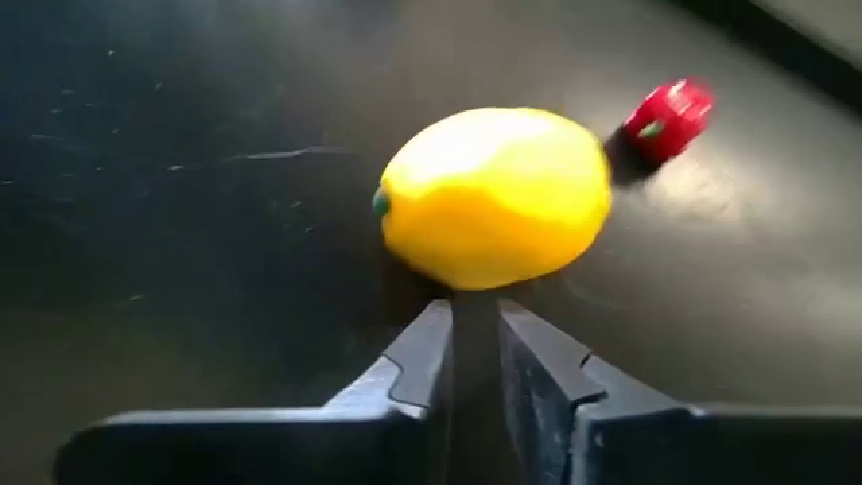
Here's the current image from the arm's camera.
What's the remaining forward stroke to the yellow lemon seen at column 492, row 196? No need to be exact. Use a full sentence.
Depth-wise, along the approach, the yellow lemon seen at column 492, row 196 lies in front of the fingers by 8 mm.
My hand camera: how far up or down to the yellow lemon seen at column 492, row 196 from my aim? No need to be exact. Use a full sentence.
The TCP, moving up or down in the tool frame to center on the yellow lemon seen at column 492, row 196, needs to go 29 mm up.
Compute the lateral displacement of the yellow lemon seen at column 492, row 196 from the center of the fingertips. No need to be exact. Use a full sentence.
Measured sideways from the fingers, the position of the yellow lemon seen at column 492, row 196 is 2 mm right.
